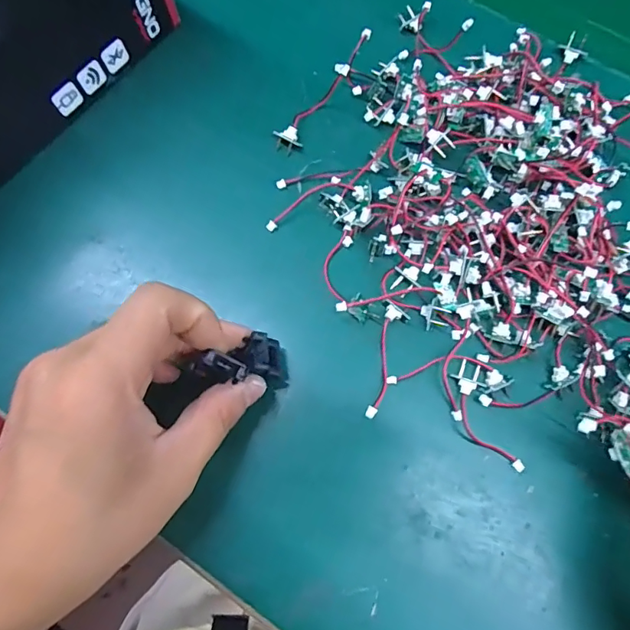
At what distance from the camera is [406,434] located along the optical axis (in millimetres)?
226

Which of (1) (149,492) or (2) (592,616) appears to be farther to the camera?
(2) (592,616)

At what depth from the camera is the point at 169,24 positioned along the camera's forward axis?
29.1cm

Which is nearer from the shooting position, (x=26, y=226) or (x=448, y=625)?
(x=448, y=625)

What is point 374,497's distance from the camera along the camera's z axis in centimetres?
21.8

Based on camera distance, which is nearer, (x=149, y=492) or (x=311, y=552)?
(x=149, y=492)

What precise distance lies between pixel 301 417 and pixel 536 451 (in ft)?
0.366

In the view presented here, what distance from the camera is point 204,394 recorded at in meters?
0.200

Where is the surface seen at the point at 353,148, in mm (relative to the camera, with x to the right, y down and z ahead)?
(22, -94, 270)

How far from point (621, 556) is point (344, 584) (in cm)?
12.2

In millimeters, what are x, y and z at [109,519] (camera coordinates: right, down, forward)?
(-70, 70, 163)

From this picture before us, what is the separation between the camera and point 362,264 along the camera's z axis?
250mm

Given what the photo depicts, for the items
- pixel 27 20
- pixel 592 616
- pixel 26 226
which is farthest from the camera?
pixel 26 226

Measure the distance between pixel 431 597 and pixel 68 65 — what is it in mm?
318

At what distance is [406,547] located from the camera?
21.1 centimetres

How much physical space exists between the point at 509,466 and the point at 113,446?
16.9 centimetres

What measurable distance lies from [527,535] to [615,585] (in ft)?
0.135

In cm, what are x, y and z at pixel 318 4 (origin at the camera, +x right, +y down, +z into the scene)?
(0.3, -19.5, 30.0)

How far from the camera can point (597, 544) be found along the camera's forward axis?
0.680ft

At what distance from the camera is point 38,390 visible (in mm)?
157

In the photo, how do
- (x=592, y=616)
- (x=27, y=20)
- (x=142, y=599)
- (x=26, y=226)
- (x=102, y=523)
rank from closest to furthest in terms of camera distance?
(x=102, y=523)
(x=592, y=616)
(x=27, y=20)
(x=26, y=226)
(x=142, y=599)

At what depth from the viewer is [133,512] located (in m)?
0.169

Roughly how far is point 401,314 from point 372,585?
0.122m
